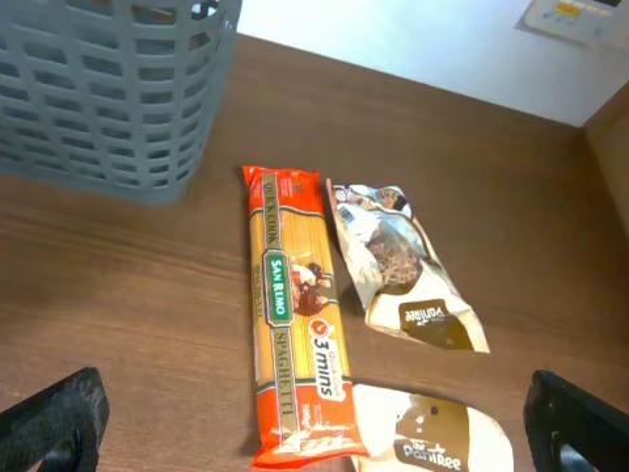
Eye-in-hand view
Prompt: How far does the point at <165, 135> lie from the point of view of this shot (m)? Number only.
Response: 0.356

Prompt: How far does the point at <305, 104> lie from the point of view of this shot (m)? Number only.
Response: 0.608

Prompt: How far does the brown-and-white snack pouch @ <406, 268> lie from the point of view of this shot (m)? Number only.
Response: 0.449

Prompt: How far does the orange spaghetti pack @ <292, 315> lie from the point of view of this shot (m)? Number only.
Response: 0.393

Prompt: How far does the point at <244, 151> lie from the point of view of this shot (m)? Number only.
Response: 0.530

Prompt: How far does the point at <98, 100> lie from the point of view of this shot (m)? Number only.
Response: 0.309

